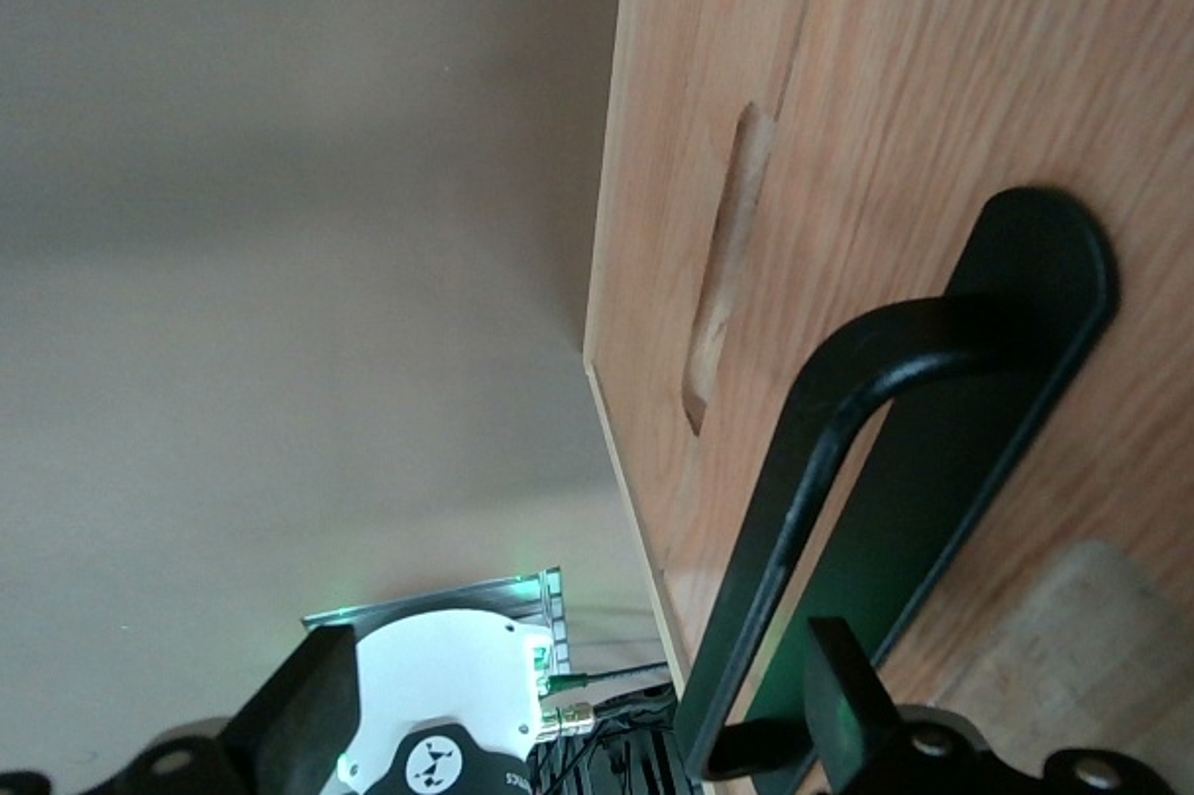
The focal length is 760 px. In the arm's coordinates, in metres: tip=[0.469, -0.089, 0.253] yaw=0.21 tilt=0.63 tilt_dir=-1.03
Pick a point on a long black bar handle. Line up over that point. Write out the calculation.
Long black bar handle: pixel (894, 438)
Going straight down, the gripper lands at: (469, 93)
Gap right in the picture ≈ 0.070 m
Gap up in the picture ≈ 0.028 m (measured parallel to the ground, though from here the point appears below the landing spot)
Picture right, in the arm's axes = (cos(yaw), sin(yaw)) = (cos(0.21), sin(0.21)) = (0.978, 0.208)
Picture up, in the arm's axes = (-sin(yaw), cos(yaw)) = (-0.208, 0.978)
Move = gap right × picture right + gap up × picture up = 0.070 × (0.978, 0.208) + 0.028 × (-0.208, 0.978) = (0.063, 0.042) m
Target = tip + move = (0.469, -0.089) + (0.063, 0.042) = (0.532, -0.047) m
Distance to move = √(0.063² + 0.042²) = 0.076 m
Lined up before the move (within 0.02 m)? 0.076 ≥ 0.02, so no
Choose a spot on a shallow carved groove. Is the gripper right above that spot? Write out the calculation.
Shallow carved groove: pixel (721, 273)
Going straight down, the gripper lands at: (469, 93)
Gap right in the picture ≈ 0.072 m
Gap up in the picture ≈ -0.009 m
Picture right, in the arm's axes = (cos(yaw), sin(yaw)) = (cos(0.21), sin(0.21)) = (0.978, 0.208)
Picture up, in the arm's axes = (-sin(yaw), cos(yaw)) = (-0.208, 0.978)
Move = gap right × picture right + gap up × picture up = 0.072 × (0.978, 0.208) + (-0.009) × (-0.208, 0.978) = (0.072, 0.006) m
Target = tip + move = (0.469, -0.089) + (0.072, 0.006) = (0.541, -0.083) m
Distance to move = √(0.072² + 0.006²) = 0.072 m
Lined up (within 0.02 m)? 0.072 ≥ 0.02, so no
